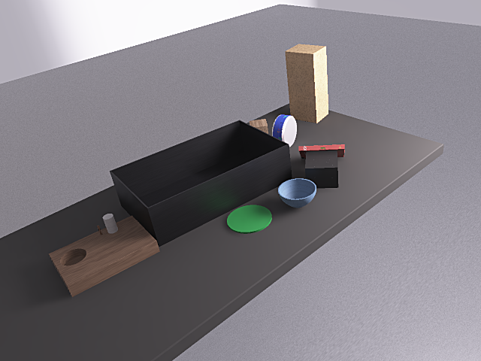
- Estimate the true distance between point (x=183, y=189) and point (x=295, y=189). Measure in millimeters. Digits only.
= 270
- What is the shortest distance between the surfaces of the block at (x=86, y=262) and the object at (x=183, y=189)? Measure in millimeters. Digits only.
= 5
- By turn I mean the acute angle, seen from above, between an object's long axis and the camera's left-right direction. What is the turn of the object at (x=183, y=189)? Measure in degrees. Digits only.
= 34
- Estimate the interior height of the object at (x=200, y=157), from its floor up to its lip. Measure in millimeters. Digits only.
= 91
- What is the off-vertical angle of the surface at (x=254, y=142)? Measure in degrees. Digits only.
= 0
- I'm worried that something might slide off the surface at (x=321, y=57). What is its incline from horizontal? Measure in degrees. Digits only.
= 90
